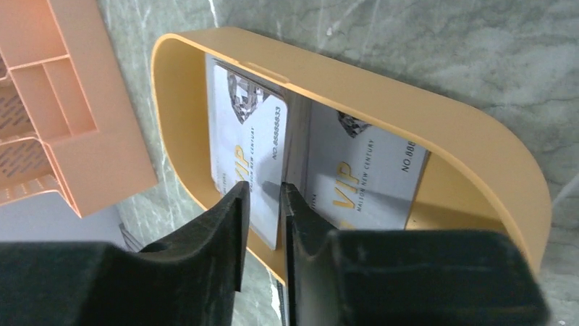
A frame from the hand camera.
Is the pocketed credit card seen at column 365, row 161 on the left or right of the gripper as seen in the photo?
right
please estimate depth for the pocketed credit card seen at column 365, row 161
Give it in inches.
5.4
